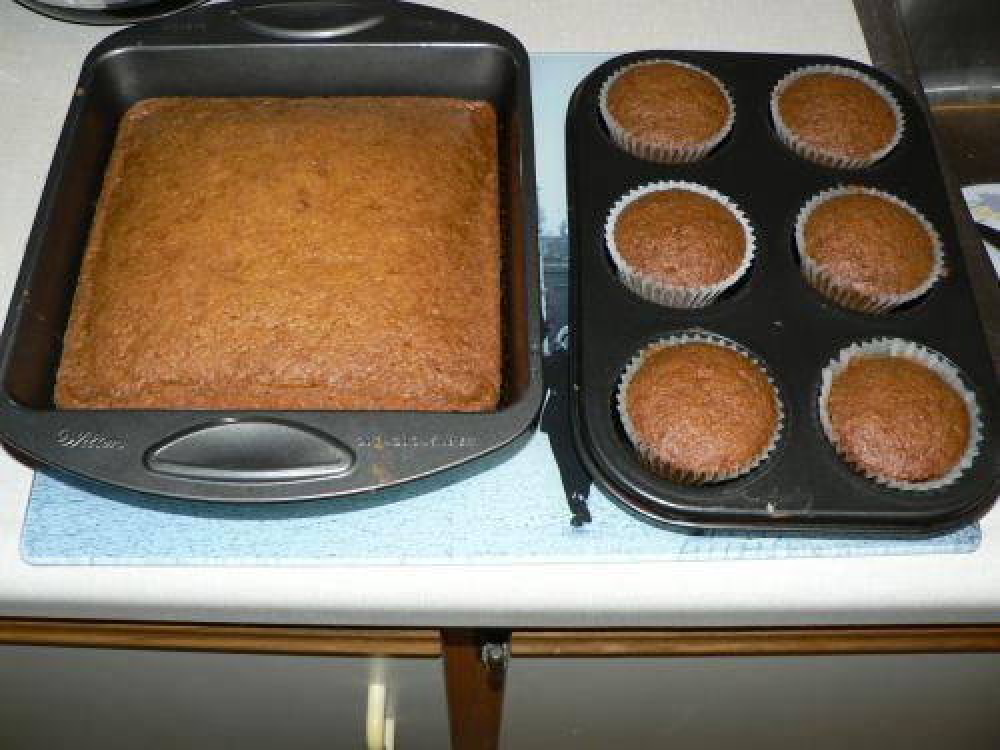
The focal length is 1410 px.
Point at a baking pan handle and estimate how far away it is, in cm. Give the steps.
Position in the image: (251, 453)
Edges: (147, 453), (353, 455)
Apparent size = √((353 − 147)² + (455 − 453)²) = 206 px
Physical size ≈ 8.5 cm
Depth = focal length × physical size ÷ apparent size = 1410 × 8.5 ÷ 206 = 58.2 cm
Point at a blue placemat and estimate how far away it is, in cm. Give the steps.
Position in the image: (439, 503)
Edges: (23, 543), (975, 527)
Apparent size = √((975 − 23)² + (543 − 527)²) = 952 px
Physical size ≈ 41.1 cm
Depth = focal length × physical size ÷ apparent size = 1410 × 41.1 ÷ 952 = 60.9 cm
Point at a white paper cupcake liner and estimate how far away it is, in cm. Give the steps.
Position in the image: (651, 453)
Edges: (629, 363), (759, 465)
Apparent size = √((759 − 629)² + (465 − 363)²) = 165 px
Physical size ≈ 7.2 cm
Depth = focal length × physical size ÷ apparent size = 1410 × 7.2 ÷ 165 = 61.5 cm
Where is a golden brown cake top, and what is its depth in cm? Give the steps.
Position in the image: (293, 259)
Edges: (77, 295), (497, 227)
Apparent size = √((497 − 77)² + (295 − 227)²) = 425 px
Physical size ≈ 19.7 cm
Depth = focal length × physical size ÷ apparent size = 1410 × 19.7 ÷ 425 = 65.4 cm
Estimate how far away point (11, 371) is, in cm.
60.1
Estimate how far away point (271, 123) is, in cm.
69.6
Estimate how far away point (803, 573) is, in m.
0.602
